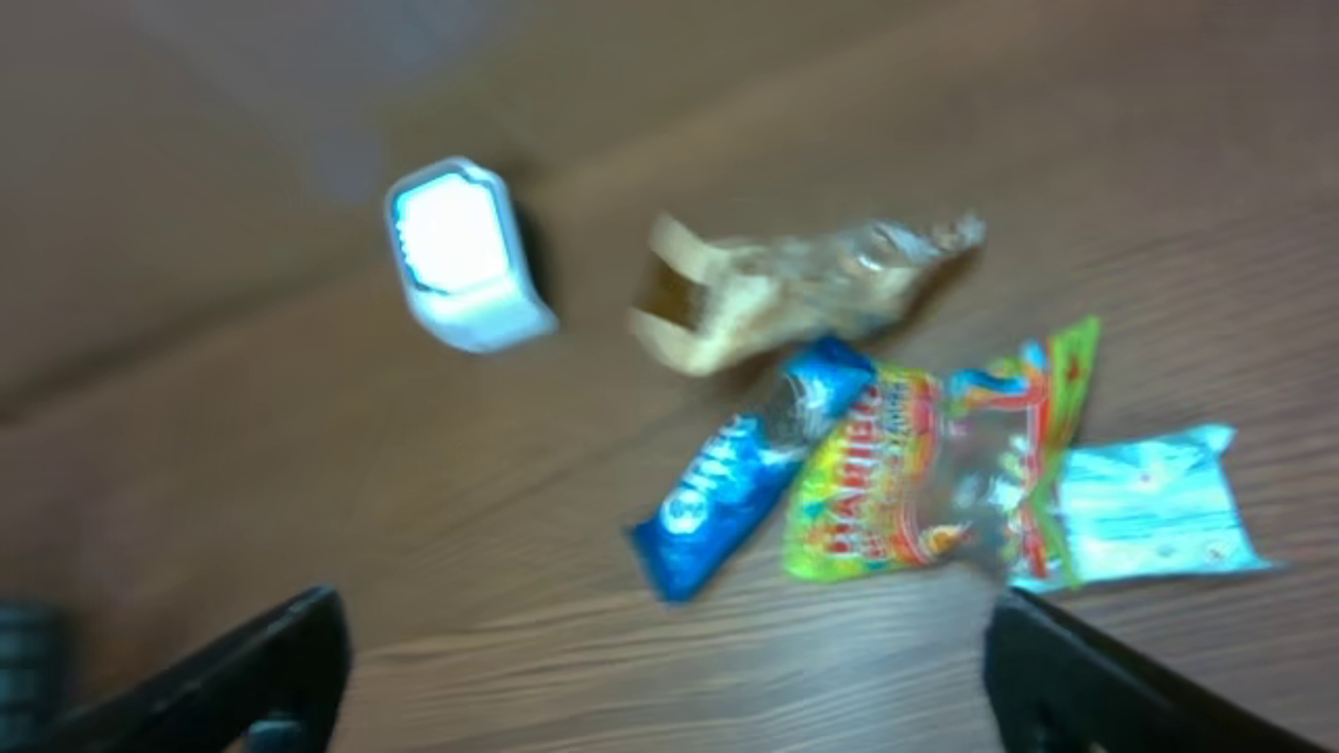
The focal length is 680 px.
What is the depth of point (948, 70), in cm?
49.5
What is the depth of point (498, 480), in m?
0.528
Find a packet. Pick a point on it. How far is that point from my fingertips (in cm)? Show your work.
Where the fingertips would meet: pixel (662, 622), depth ≈ 9.5 cm
Packet: pixel (745, 463), depth ≈ 42.4 cm
Forward = object depth − fingertip depth = 42.4 − 9.5 = 32.9 cm
Right of the fingertips ≈ 5.2 cm
Down from the fingertips ≈ 2.1 cm
Straight-line distance = √(forward² + right² + down²) = √(32.9² + 5.2² + 2.1²) = 33.4 cm
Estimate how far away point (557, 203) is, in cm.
60.1
